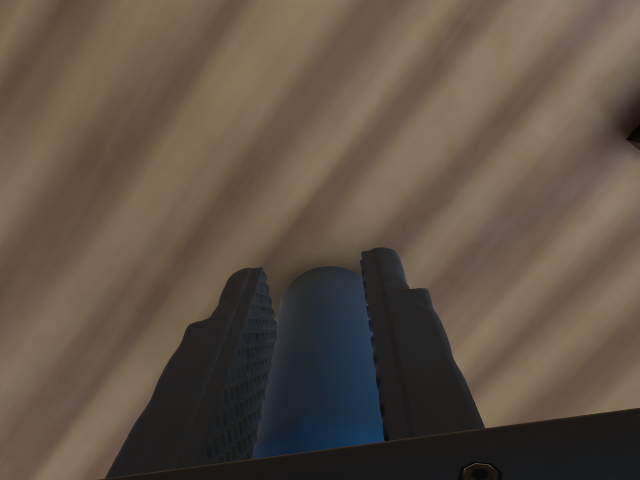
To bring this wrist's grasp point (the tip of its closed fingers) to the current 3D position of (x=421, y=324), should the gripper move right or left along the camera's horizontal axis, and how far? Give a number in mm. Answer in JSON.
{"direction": "right", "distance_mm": 22}

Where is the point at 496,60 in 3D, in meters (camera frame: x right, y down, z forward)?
(0.091, -0.092, 0.297)

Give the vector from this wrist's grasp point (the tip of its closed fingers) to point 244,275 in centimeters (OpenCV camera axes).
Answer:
(-2.2, -0.6, -1.0)

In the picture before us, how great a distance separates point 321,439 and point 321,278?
134mm

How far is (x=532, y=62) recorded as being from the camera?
0.973 ft

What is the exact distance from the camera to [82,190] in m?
0.322

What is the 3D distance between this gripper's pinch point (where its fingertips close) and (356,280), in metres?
0.133

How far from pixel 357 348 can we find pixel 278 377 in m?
0.035

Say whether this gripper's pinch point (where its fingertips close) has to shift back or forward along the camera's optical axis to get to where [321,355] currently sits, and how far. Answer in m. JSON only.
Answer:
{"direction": "forward", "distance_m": 0.044}

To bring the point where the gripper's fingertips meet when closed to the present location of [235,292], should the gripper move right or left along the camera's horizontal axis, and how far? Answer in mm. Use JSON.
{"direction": "left", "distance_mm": 23}

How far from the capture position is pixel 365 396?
0.206 metres

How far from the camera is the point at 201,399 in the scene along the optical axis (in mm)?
112

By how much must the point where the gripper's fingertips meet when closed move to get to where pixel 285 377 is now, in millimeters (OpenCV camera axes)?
(-13, 36, 37)

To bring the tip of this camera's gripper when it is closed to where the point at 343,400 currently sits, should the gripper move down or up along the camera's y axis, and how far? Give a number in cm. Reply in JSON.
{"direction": "down", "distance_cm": 3.8}

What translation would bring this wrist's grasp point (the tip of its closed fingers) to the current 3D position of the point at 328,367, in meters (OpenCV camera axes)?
(0.004, 0.031, 0.034)

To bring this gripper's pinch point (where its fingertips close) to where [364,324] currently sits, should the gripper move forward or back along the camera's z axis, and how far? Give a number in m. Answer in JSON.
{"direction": "forward", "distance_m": 0.081}

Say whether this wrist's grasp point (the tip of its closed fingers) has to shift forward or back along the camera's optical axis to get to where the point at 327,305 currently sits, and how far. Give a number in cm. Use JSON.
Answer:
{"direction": "forward", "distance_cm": 9.0}

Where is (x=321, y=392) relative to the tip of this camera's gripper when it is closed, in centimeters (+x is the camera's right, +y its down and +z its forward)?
(0.1, 3.7, 1.8)

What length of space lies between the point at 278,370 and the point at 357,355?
0.106 ft

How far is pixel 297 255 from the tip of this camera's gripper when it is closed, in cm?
14.6
